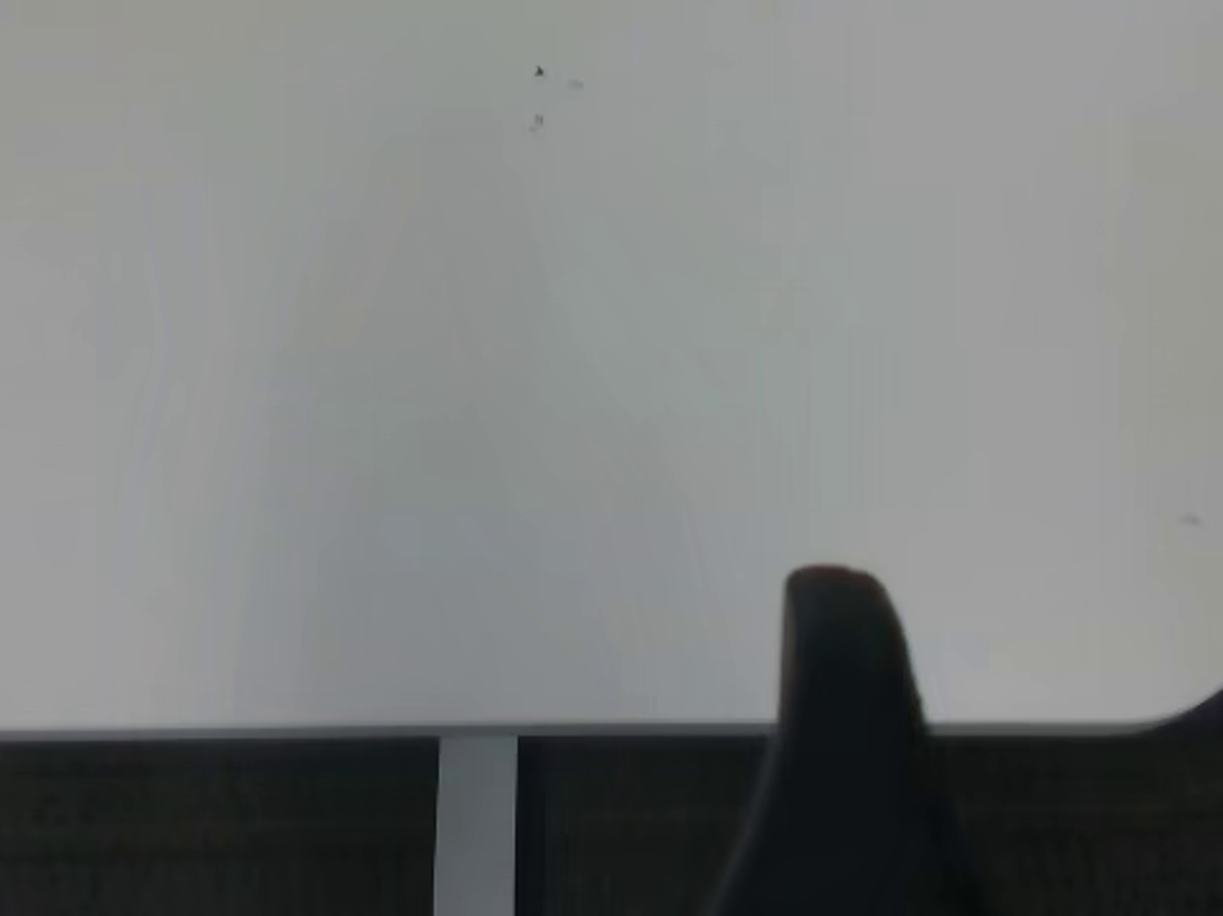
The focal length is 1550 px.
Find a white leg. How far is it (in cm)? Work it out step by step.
Pixel: (473, 879)
Endpoints: (438, 825), (514, 826)
Size in the image = √((514 - 438)² + (826 - 825)²) = 76 px
Actual size ≈ 6.0 cm
Depth = focal length × actual size / size in the image = 1550 × 6.0 / 76 = 122.4 cm
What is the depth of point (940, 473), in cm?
48.1
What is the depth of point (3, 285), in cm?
52.5
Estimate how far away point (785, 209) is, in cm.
52.6
